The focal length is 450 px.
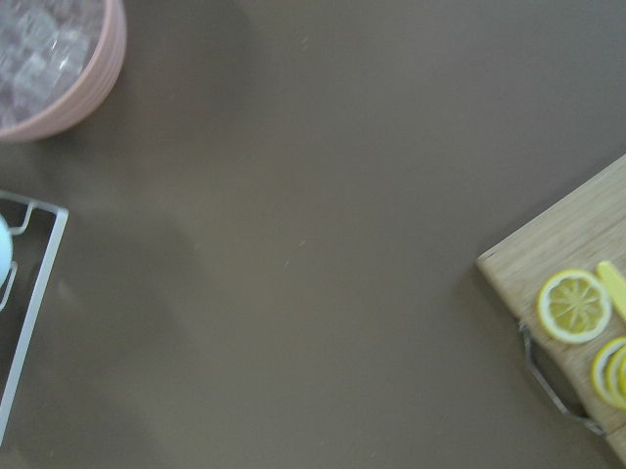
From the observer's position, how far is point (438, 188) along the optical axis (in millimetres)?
390

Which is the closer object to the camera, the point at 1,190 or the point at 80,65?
the point at 80,65

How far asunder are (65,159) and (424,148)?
0.314m

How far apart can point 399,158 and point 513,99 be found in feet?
0.363

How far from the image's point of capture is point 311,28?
398 mm

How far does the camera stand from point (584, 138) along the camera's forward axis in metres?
0.389

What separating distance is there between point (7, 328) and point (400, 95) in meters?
0.395

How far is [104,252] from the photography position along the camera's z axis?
0.394m

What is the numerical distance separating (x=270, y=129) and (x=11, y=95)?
19.9 cm

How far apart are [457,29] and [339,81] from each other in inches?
4.40

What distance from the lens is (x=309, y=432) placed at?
1.260 feet

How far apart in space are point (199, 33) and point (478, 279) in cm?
32.4

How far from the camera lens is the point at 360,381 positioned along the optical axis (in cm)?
38.5

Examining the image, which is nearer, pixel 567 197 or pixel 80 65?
pixel 80 65

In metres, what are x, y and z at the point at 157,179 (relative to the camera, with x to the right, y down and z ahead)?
(-0.135, -0.050, 0.396)

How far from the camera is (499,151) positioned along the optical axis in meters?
0.390

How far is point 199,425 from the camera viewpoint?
38.6cm

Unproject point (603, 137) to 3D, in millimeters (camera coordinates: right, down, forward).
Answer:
(249, -86, 389)

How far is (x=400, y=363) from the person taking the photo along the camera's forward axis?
385 millimetres

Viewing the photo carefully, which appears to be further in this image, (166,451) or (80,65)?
(166,451)

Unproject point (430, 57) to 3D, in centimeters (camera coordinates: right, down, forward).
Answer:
(10.2, -15.7, 39.5)
